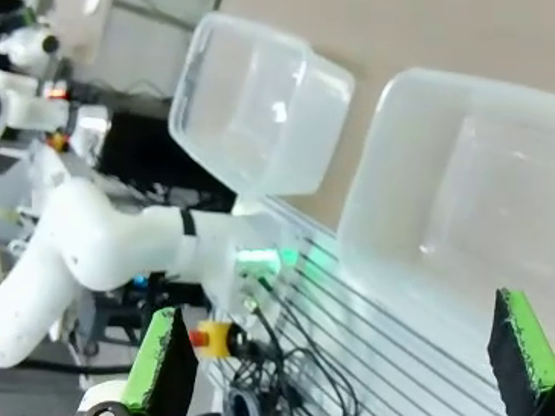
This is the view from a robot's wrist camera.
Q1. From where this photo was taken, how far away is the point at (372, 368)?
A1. 79.9cm

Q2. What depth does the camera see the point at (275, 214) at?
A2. 101.6cm

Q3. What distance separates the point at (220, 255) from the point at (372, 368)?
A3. 33.6cm

